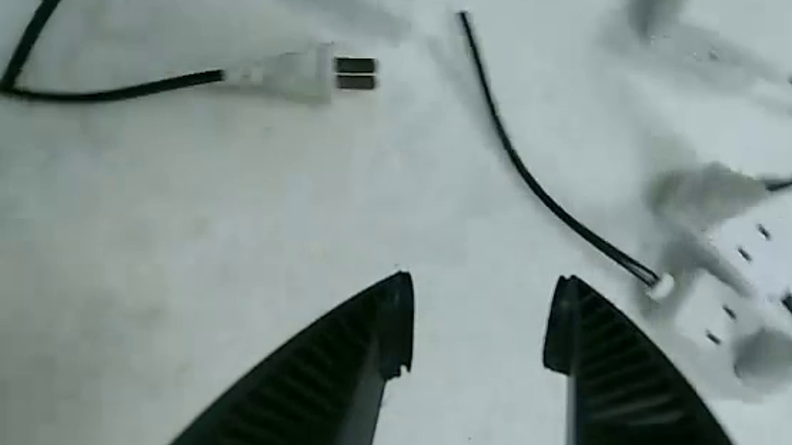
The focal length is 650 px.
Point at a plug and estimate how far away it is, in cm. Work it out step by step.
Pixel: (313, 72)
Opposite edges: (223, 72), (376, 72)
Span in pixels = 376 - 223 = 153 px
Actual span ~ 5.7 cm
Depth = focal length * actual span / span in pixels = 650 * 5.7 / 153 = 24.2 cm
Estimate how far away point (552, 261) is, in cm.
25.4
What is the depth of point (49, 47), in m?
0.235
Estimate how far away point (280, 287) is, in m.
0.237
